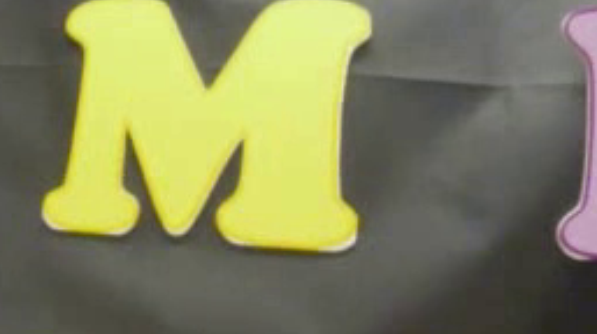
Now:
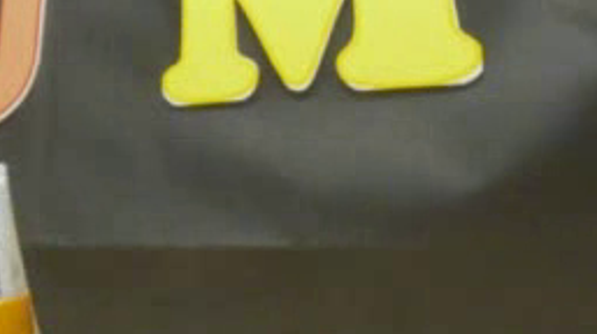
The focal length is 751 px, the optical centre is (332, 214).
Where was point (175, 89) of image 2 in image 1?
[55, 212]
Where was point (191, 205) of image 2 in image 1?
[55, 328]
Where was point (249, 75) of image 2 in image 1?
[130, 211]
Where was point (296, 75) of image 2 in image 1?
[175, 219]
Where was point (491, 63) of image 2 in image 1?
[365, 235]
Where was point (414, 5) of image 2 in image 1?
[300, 168]
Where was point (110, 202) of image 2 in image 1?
out of view
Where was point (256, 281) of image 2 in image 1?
out of view
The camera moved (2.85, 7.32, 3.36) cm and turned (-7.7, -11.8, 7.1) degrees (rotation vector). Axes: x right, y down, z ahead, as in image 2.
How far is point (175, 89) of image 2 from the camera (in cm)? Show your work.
Same point in image 1: (55, 212)
Lens distortion: too large to triangulate
Estimated depth ~ 83.5 cm
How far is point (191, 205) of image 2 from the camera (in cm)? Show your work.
Same point in image 1: (55, 328)
Lens distortion: too large to triangulate
Estimated depth ~ 82.4 cm
